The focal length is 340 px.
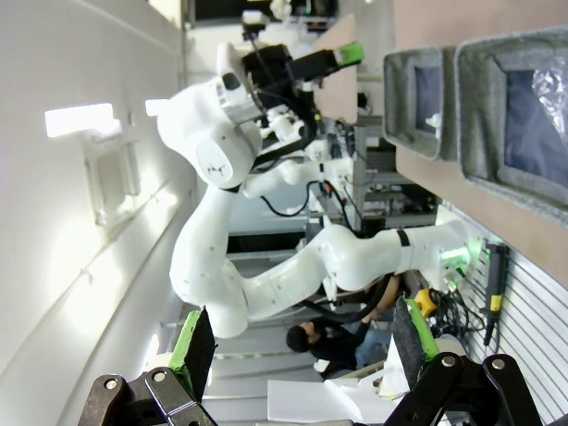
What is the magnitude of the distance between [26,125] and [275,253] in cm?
434.8

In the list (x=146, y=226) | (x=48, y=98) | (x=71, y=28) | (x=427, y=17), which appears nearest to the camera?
(x=427, y=17)

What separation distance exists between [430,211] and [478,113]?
5.819 ft

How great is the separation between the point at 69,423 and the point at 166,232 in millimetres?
2720

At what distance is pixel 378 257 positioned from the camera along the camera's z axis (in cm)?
78.9

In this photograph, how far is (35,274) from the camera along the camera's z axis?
5.051 feet

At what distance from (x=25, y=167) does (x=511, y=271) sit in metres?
2.241

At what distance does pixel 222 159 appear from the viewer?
53.4cm

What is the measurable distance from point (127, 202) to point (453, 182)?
2.971m

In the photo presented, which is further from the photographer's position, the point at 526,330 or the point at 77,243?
the point at 77,243

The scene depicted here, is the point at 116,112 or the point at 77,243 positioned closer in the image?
the point at 77,243

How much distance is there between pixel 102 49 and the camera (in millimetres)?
2522

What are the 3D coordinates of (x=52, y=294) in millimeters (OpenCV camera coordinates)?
(-1400, 480, 1666)

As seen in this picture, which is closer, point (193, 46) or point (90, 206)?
point (90, 206)

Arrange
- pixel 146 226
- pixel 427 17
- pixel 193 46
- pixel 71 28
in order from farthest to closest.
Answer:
pixel 193 46
pixel 146 226
pixel 71 28
pixel 427 17

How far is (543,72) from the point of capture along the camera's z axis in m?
0.336

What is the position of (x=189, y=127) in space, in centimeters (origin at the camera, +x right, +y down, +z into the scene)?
(-14.8, -13.4, 50.4)

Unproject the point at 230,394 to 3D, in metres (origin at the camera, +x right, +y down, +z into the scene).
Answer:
(-0.622, 2.101, 3.528)

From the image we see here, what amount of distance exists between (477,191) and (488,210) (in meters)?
0.049

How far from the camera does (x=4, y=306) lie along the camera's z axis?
1.225m

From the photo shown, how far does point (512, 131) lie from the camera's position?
0.439 meters

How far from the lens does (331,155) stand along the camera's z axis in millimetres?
2118

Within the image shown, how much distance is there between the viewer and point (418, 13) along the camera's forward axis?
67.9 cm
